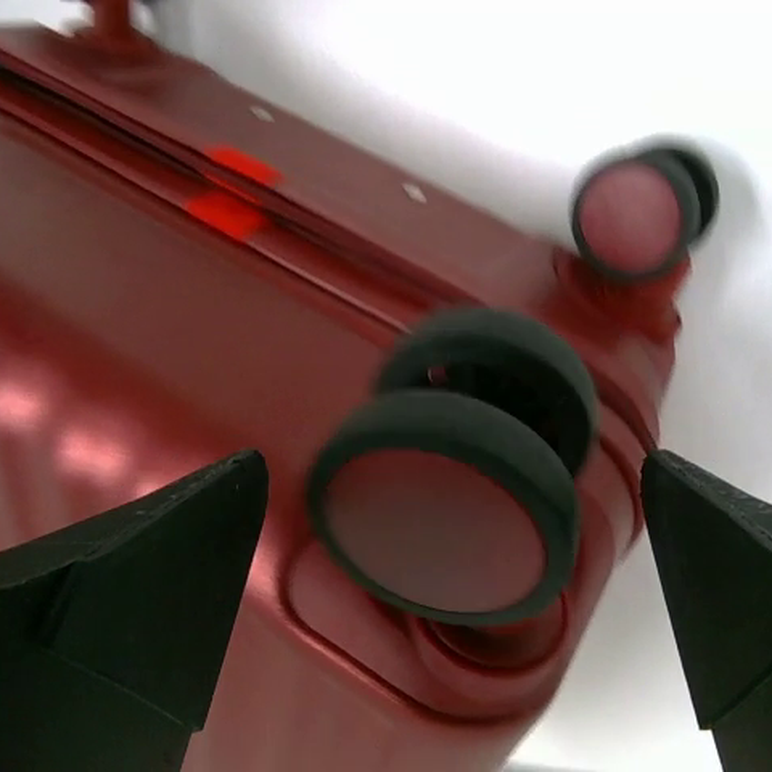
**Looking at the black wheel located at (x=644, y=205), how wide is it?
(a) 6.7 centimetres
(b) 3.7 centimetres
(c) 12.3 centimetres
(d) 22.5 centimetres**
(a)

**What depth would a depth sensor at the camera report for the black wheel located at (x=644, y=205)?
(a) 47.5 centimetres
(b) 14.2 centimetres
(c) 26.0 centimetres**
(c)

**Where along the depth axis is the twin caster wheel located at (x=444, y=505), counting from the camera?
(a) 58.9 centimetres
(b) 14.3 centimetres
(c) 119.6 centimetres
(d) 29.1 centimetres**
(b)

